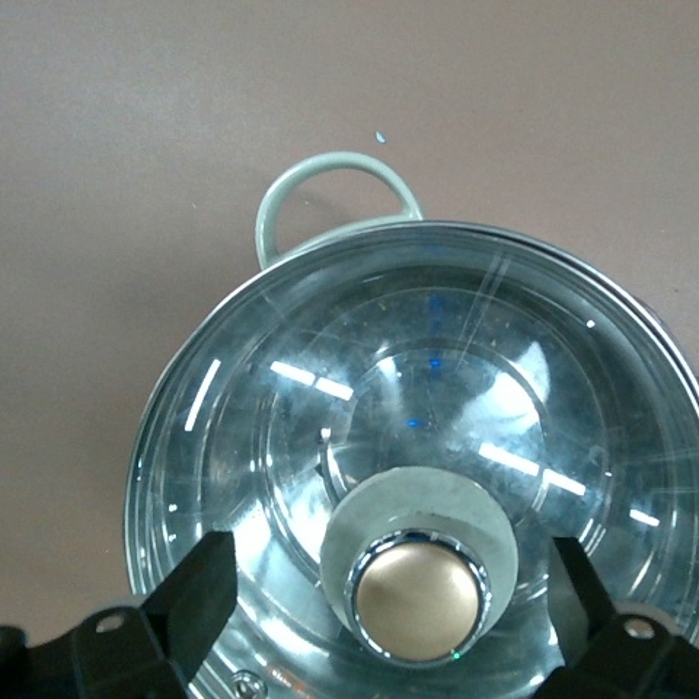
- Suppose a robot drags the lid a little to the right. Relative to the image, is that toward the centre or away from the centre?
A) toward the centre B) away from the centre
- B
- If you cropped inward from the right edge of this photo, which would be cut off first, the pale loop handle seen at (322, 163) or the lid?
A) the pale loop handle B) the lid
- B
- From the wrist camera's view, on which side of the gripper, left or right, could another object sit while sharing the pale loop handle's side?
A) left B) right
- A
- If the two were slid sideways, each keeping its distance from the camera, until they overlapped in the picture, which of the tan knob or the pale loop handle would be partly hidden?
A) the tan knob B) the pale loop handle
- B
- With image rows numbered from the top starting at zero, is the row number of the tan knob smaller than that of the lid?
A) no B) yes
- A
